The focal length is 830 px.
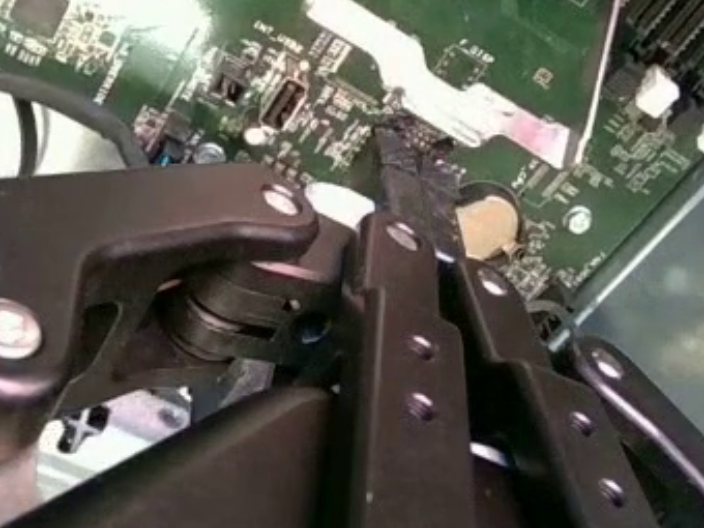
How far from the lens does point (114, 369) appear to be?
0.333 ft

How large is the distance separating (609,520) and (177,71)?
15.2cm

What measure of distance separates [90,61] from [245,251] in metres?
0.111

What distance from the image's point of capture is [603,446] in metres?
0.094

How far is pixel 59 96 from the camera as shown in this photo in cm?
18.9

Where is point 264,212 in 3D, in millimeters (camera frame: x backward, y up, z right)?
(-109, 7, -12)

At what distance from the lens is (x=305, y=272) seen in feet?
0.367

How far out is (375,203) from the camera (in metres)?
0.143

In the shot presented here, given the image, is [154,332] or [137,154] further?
[137,154]

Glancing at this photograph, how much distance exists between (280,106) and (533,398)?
0.114 meters

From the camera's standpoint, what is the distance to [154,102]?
200 millimetres

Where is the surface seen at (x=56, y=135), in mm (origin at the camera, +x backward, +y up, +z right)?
(-219, 35, -80)

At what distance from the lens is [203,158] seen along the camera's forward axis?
0.687 ft

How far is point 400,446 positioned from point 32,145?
164mm

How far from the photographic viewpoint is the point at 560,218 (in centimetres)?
22.7

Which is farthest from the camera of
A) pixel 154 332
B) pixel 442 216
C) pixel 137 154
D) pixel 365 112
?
pixel 365 112

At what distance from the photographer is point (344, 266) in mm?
117

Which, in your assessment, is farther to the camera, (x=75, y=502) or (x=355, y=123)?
(x=355, y=123)

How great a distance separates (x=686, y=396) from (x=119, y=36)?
15.7 cm

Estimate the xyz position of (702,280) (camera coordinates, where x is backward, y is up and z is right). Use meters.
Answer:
(-0.204, -0.004, 0.086)

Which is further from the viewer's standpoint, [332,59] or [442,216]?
[332,59]

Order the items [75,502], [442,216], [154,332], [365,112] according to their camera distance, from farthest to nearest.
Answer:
1. [365,112]
2. [442,216]
3. [154,332]
4. [75,502]
